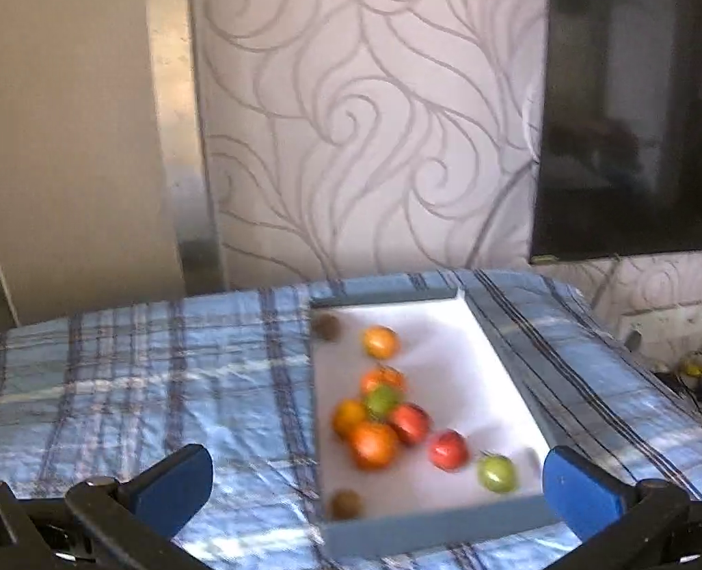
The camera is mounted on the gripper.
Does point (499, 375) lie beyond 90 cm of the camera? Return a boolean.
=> False
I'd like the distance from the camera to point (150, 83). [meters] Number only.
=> 0.565
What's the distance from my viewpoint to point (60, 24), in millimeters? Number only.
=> 504
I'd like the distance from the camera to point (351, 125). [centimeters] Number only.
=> 68.8
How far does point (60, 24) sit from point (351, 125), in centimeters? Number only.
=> 42.2
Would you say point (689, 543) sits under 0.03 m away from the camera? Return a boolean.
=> False
